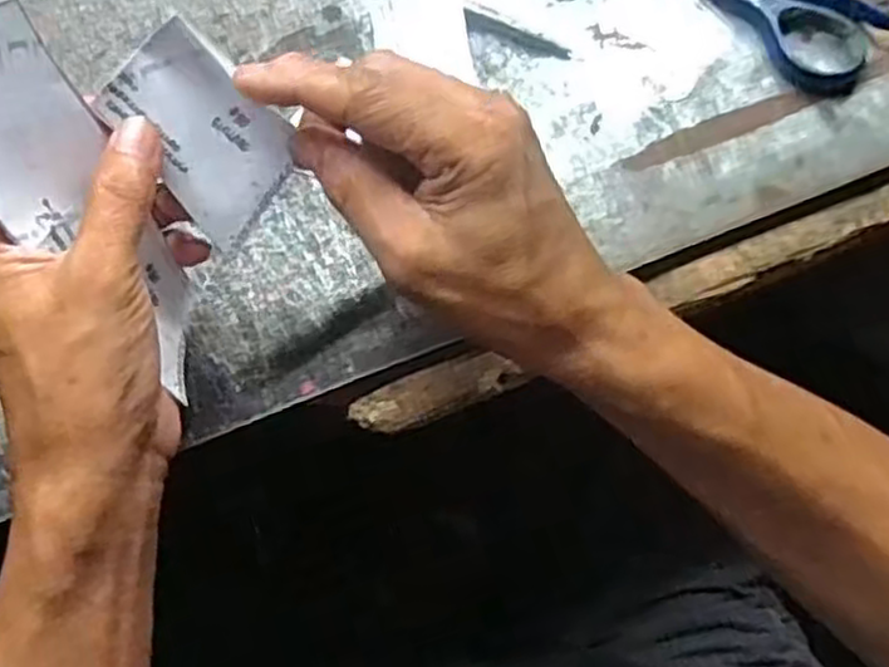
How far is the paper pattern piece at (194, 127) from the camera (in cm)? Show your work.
Endpoints: (125, 60), (269, 204)
Physical size ≈ 7.2 cm
Size in pixels = √((269 − 125)² + (204 − 60)²) = 204 px
Focal length ≈ 890 px
Depth = focal length × physical size / size in pixels = 890 × 7.2 / 204 = 31.4 cm
